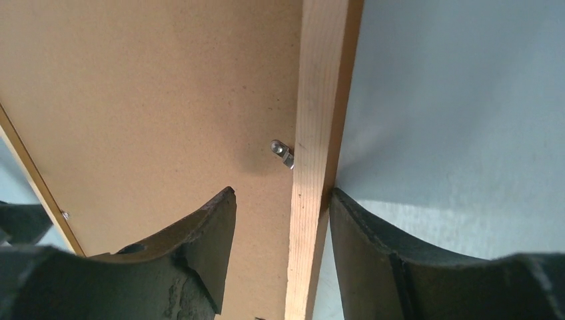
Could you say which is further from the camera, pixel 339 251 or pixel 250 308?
pixel 250 308

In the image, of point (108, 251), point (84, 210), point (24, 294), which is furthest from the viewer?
point (108, 251)

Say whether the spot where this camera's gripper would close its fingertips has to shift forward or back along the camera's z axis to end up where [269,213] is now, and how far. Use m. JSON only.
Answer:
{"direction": "forward", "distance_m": 0.024}

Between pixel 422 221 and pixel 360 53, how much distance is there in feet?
0.269

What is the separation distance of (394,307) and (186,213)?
0.181m

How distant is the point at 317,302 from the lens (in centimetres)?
20.4

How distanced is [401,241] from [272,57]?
8.9 centimetres

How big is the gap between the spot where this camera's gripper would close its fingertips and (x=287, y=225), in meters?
0.030

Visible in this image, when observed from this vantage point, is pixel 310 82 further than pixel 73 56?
No

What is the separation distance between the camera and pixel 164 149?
0.190 meters

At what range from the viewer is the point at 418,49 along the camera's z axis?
0.321 ft

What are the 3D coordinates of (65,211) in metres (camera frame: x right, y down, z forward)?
(-0.254, 0.059, 0.329)

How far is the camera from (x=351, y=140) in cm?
12.8

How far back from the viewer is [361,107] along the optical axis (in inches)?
4.63

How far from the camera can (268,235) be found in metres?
0.183

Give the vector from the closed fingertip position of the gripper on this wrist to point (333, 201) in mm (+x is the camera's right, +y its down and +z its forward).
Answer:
(24, 2, -15)

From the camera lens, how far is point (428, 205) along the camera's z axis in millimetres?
128

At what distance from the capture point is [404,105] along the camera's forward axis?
0.358ft

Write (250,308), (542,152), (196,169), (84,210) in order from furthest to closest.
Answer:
(84,210) > (250,308) > (196,169) > (542,152)

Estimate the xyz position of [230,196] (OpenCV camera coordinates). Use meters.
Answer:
(-0.025, 0.017, 0.132)

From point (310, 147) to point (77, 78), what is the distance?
176 millimetres

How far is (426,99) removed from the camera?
0.343 feet

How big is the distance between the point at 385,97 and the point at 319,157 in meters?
0.038

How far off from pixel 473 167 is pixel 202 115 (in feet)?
0.431

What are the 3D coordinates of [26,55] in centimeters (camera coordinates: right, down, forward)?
(-19.0, -7.8, 21.0)

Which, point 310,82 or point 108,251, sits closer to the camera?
point 310,82

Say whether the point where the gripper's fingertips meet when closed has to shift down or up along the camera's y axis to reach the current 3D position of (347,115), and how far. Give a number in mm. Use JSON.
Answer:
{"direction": "up", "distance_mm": 36}
